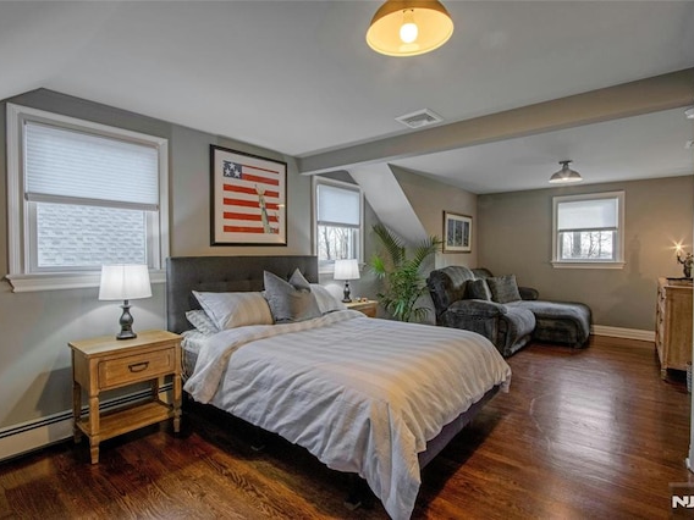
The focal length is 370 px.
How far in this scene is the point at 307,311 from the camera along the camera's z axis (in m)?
3.21

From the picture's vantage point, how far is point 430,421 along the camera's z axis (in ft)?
6.19

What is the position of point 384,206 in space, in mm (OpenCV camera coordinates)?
(523, -741, 5196)

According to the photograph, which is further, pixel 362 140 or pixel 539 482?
pixel 362 140

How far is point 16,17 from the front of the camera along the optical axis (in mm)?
1372

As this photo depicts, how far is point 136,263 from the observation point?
9.83 ft

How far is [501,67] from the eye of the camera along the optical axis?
6.98ft

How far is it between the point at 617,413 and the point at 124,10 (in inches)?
160

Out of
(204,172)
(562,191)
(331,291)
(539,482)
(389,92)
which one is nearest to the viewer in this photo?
(539,482)

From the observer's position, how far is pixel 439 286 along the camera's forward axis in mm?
4949

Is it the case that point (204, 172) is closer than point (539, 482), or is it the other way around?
point (539, 482)

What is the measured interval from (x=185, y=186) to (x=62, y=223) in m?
0.93

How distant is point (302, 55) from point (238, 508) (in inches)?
93.7

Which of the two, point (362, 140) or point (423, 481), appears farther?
point (362, 140)

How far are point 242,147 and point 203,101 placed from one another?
99cm

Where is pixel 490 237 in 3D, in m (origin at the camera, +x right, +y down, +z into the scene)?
(2.66, -0.42, 6.85)

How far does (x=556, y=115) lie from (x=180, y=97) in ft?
8.53

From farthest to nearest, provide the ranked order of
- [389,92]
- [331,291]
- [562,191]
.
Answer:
[562,191], [331,291], [389,92]

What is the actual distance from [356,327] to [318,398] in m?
1.18

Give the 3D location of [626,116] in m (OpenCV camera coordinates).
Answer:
(1.78, -0.92, 2.34)

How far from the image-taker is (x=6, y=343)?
2.37m

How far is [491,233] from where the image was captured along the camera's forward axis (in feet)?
22.4

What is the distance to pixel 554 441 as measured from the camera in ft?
8.17
